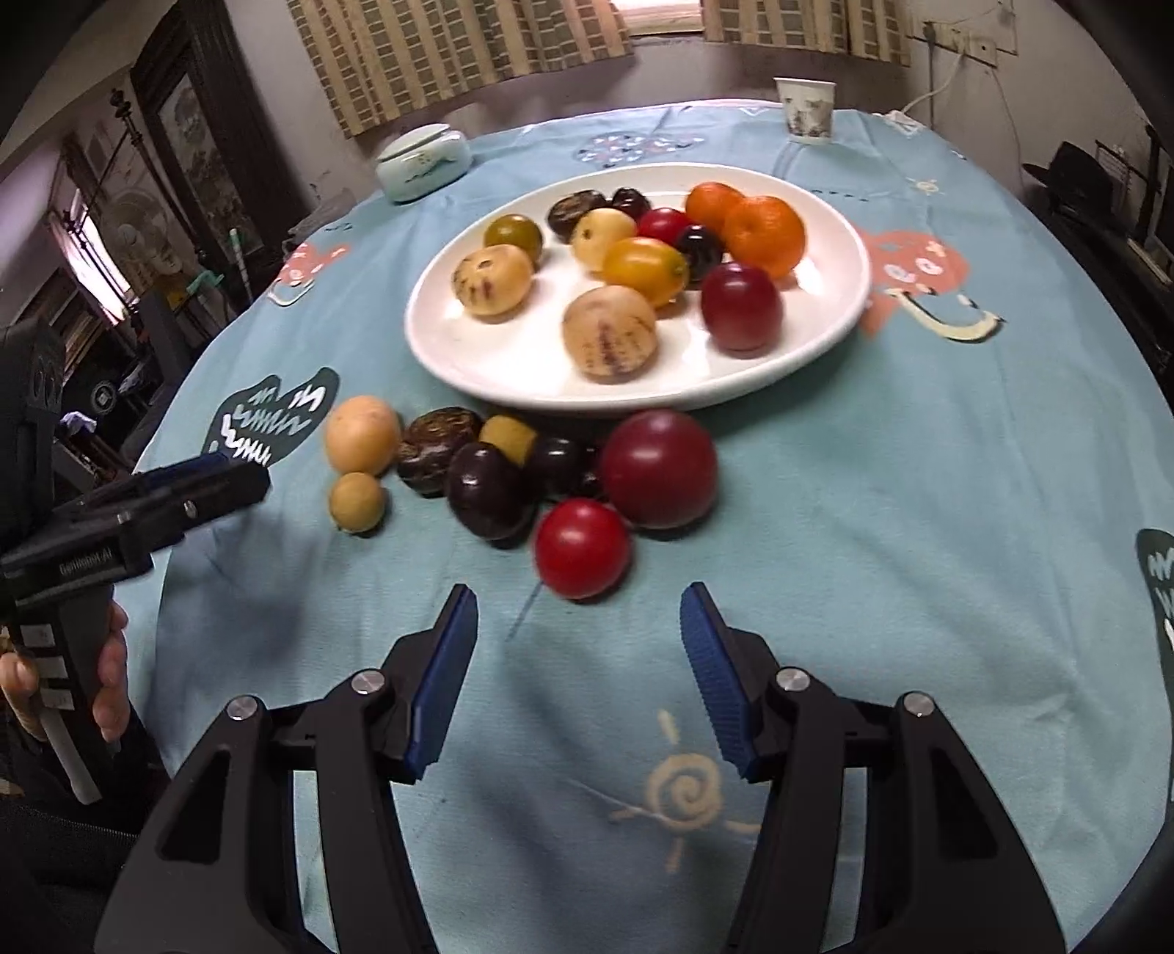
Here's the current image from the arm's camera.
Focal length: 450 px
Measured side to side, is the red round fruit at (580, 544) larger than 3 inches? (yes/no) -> no
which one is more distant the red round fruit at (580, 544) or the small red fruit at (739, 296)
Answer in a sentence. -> The small red fruit is the farther one.
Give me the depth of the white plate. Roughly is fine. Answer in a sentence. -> It's 9 inches away.
